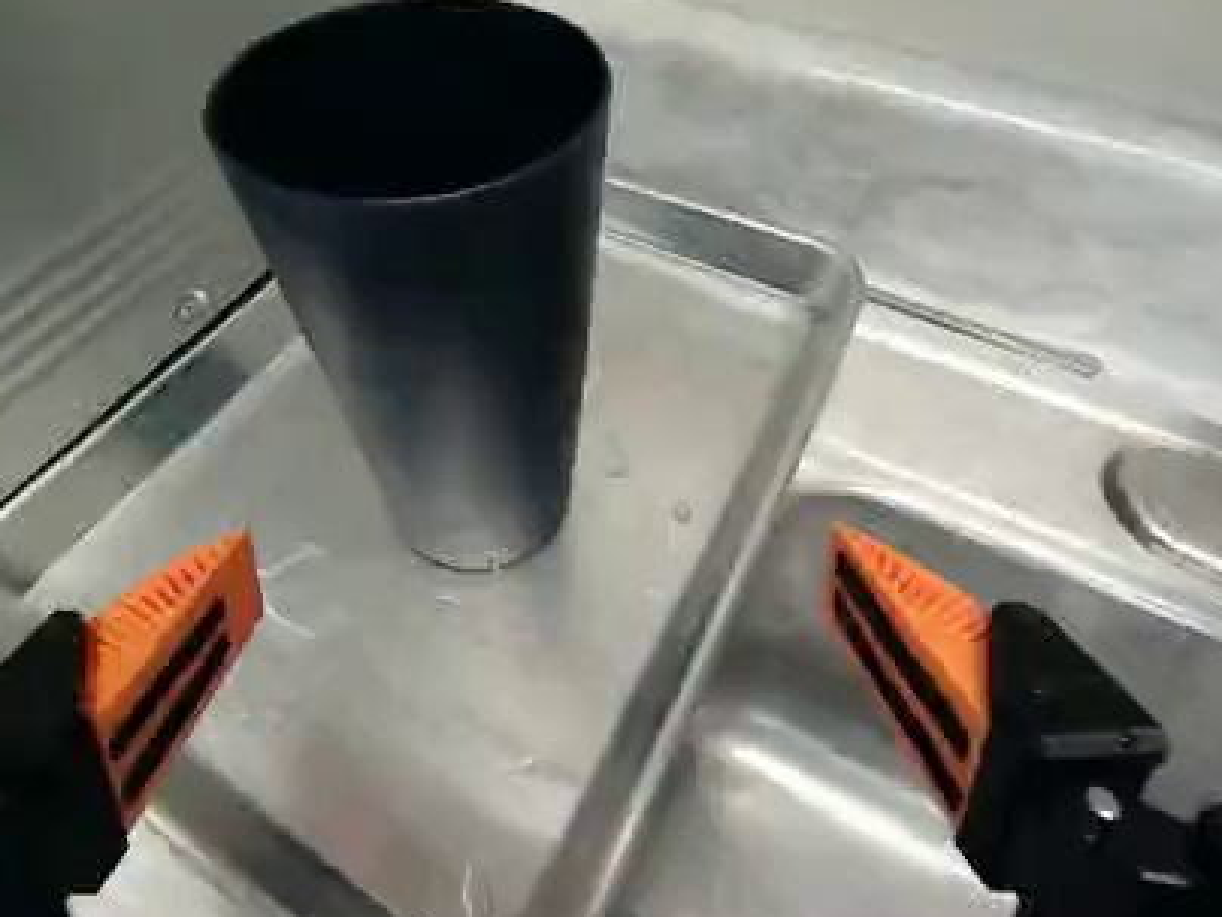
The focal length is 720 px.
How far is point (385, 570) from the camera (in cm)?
26.2
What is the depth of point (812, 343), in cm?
31.8
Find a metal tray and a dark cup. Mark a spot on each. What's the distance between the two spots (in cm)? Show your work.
Metal tray: pixel (418, 776), depth ≈ 22.1 cm
Dark cup: pixel (409, 140), depth ≈ 20.2 cm
Difference in the image plane ≈ 18.8 cm
Depth difference = 22.1 - 20.2 = 1.9 cm
Straight-line distance = √(difference in the image plane² + depth difference²) = √(18.8² + 1.9²) = 18.9 cm
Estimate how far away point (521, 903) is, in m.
0.197
